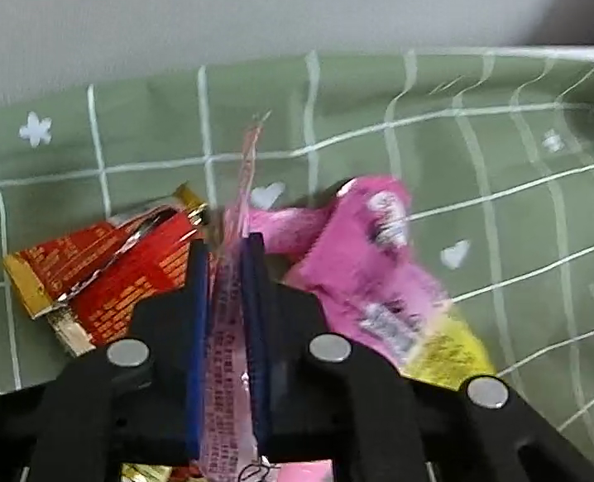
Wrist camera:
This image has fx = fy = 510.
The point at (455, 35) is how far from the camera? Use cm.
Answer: 26.8 cm
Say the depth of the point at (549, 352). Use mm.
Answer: 276 mm
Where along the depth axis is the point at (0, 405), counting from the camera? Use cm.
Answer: 7.1 cm
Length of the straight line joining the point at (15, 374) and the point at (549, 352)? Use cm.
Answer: 28.0 cm
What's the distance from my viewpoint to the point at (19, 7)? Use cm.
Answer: 15.7 cm
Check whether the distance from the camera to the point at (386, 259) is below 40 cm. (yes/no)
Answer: yes
